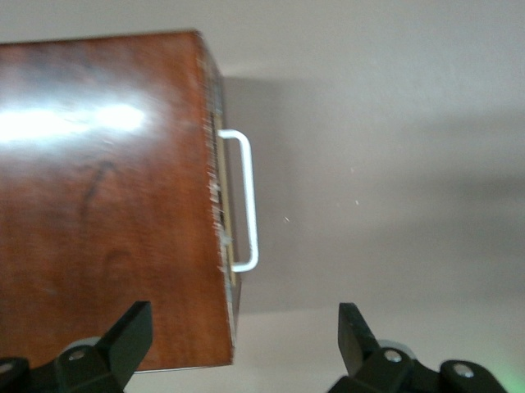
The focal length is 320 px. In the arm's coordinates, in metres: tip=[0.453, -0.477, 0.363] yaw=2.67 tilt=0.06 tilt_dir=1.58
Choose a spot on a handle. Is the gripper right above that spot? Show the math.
Handle: pixel (226, 134)
Going straight down, the gripper lands at: (251, 226)
Offset right in the picture ≈ -0.026 m
Offset up in the picture ≈ 0.108 m
Picture right, in the arm's axes = (cos(yaw), sin(yaw)) = (cos(2.67), sin(2.67)) = (-0.891, 0.454)
Picture up, in the arm's axes = (-sin(yaw), cos(yaw)) = (-0.454, -0.891)
Move = offset right × picture right + offset up × picture up = -0.026 × (-0.891, 0.454) + 0.108 × (-0.454, -0.891) = (-0.026, -0.108) m
Goal = tip + move = (0.453, -0.477) + (-0.026, -0.108) = (0.427, -0.585) m
Distance to move = √((-0.026)² + (-0.108)²) = 0.111 m
Lined up (within 0.02 m)? 0.111 ≥ 0.02, so no
